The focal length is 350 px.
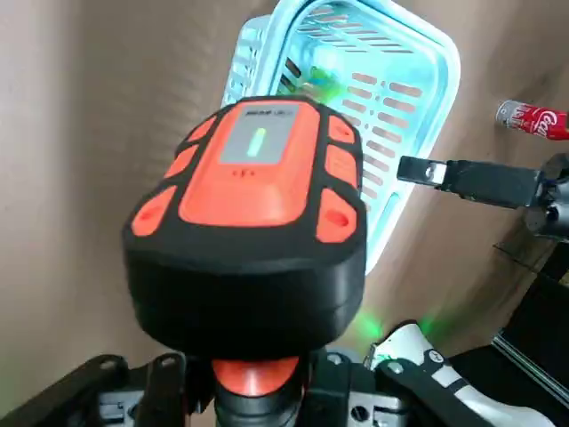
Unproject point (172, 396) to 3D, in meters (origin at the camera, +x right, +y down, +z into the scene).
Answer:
(-0.030, 0.048, 0.092)

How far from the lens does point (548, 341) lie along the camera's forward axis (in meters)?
1.248

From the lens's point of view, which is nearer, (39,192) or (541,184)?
(541,184)

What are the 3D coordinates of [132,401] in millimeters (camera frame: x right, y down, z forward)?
(-44, 53, 99)

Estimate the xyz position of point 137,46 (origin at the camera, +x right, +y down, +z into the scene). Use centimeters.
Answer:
(-16.5, -19.1, 38.0)

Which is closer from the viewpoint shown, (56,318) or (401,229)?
(56,318)

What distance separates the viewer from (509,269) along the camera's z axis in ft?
3.667

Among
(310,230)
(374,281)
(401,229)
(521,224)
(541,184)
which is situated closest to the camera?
(310,230)

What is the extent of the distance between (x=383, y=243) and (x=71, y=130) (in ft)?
1.308

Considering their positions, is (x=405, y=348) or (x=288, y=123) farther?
(x=405, y=348)

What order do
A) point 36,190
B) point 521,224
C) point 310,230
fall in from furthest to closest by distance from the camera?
point 521,224, point 36,190, point 310,230

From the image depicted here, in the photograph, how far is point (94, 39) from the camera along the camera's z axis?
36.1 centimetres

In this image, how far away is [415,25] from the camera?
32.9cm

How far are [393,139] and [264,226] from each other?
393mm

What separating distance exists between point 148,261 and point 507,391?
154.1 cm

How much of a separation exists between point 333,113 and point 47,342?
57.5cm

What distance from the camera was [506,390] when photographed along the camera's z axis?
123.1 cm

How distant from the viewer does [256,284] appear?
0.228 ft

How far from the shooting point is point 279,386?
99 mm

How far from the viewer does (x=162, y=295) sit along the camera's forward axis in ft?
0.244

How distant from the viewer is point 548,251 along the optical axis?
3.896 ft

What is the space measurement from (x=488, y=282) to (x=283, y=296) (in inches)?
48.03

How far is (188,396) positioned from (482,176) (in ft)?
0.949
